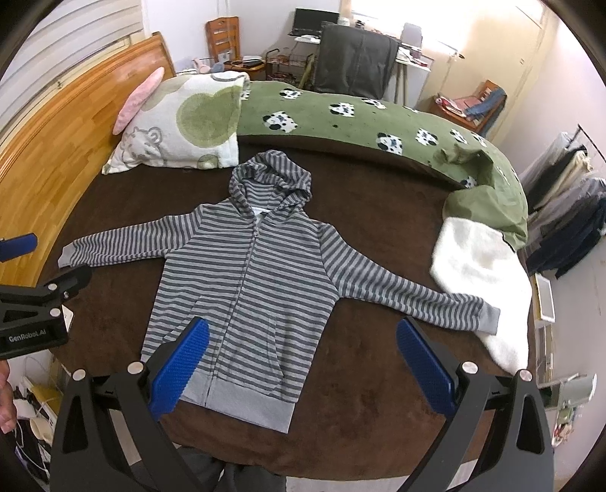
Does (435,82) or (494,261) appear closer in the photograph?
(494,261)

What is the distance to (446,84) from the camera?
4.539 feet

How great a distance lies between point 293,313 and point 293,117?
658 mm

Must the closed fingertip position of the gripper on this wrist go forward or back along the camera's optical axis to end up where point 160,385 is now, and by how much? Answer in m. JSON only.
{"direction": "back", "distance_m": 0.066}

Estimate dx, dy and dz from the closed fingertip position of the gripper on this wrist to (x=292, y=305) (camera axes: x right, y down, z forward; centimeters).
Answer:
(-1.9, 8.6, 40.1)

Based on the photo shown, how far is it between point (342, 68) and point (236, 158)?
933 mm

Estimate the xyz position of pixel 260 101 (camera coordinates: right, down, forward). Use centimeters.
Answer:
(-15.2, -58.6, 75.9)

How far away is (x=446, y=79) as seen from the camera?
133.7cm

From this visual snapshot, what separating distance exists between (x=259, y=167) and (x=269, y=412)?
67.2cm

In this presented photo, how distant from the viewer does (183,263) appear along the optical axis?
0.555 metres

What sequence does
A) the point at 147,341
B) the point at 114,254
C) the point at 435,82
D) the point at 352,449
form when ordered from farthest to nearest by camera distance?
the point at 435,82 > the point at 114,254 > the point at 147,341 > the point at 352,449

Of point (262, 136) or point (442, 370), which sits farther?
point (262, 136)

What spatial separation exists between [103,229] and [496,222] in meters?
1.354

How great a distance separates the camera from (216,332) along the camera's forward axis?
48.0 centimetres

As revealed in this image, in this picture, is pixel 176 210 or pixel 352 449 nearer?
pixel 352 449

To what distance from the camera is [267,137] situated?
746 mm

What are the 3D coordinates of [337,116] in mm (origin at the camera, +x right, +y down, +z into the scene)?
(135, -488, 729)

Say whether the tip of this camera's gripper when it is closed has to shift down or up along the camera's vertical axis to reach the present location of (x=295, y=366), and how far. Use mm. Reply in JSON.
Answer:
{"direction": "down", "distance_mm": 210}

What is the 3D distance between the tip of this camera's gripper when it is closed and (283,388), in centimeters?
39.7

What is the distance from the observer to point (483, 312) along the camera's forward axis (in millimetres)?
491

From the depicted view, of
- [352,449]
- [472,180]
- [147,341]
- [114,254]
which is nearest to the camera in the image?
[352,449]

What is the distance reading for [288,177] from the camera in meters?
0.691

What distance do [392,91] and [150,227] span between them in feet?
6.459

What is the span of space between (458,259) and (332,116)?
2.107ft

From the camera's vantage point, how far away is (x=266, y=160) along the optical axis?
2.328ft

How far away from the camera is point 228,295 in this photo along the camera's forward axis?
0.528 metres

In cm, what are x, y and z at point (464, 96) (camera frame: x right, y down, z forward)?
(154.9, -147.0, 139.8)
